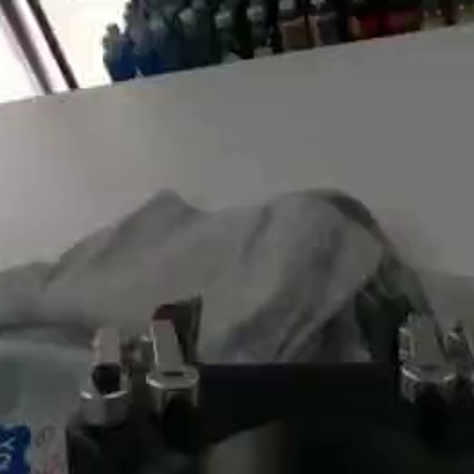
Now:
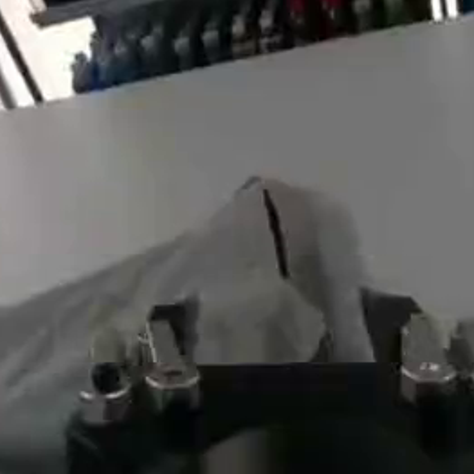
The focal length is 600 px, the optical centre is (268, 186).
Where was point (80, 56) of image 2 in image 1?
[112, 29]
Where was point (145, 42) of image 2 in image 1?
[183, 16]
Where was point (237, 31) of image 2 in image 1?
[284, 7]
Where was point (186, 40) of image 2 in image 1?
[228, 15]
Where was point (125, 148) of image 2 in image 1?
[162, 165]
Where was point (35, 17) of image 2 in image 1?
out of view
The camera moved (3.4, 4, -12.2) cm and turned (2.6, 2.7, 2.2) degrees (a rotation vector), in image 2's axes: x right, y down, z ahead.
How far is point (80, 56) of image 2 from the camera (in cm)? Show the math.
Same point in image 1: (112, 29)
Lens distortion: small
Corrected for the turn = (112, 29) rotated by (-2.6, -2.7, -2.2) degrees = (78, 62)
Shift in y = 62 − 56 = 6 px, too small to triangulate
Estimated depth ≈ 155.2 cm
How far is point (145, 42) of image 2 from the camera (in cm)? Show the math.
Same point in image 1: (183, 16)
Lens distortion: small
Corrected for the turn = (183, 16) rotated by (-2.6, -2.7, -2.2) degrees = (149, 48)
Shift in y = 48 − 42 = 6 px, too small to triangulate
Estimated depth ≈ 143.5 cm
